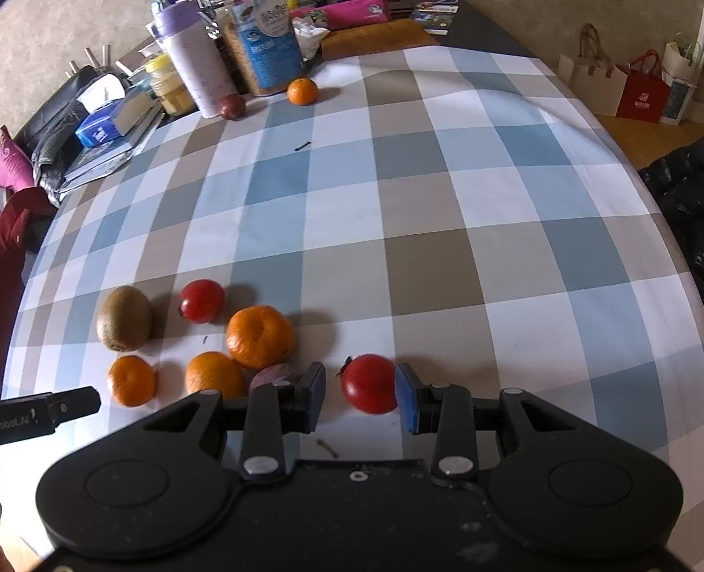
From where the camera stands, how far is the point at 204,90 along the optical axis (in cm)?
36.8

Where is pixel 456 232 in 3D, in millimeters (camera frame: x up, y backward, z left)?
(40, -238, -78)

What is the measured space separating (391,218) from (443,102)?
0.18m

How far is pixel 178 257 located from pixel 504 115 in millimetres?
361

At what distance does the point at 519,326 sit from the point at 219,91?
45.8 centimetres

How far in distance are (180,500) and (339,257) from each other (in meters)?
0.21

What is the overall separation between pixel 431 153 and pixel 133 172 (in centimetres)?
42.2

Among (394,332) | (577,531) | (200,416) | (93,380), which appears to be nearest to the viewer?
(577,531)

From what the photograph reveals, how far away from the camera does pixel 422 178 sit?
0.884ft

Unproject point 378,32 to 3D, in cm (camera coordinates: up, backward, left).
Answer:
(41.2, -42.2, -4.0)

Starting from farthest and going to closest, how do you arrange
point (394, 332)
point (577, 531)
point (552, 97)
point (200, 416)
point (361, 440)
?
point (552, 97)
point (394, 332)
point (361, 440)
point (200, 416)
point (577, 531)

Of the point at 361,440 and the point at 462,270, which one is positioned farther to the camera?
the point at 462,270

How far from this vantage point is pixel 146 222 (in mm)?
327

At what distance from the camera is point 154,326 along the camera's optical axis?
25.5 cm

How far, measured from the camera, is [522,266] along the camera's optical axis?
21.4 centimetres

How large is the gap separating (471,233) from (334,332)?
0.406 feet

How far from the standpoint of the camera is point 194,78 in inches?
13.68

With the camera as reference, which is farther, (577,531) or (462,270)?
(462,270)

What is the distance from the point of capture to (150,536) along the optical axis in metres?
0.03

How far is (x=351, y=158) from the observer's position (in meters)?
0.30

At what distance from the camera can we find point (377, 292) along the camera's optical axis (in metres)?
0.23

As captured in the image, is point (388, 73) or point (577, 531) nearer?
point (577, 531)

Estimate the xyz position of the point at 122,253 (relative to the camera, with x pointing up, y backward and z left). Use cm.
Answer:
(3.8, -31.4, 26.4)
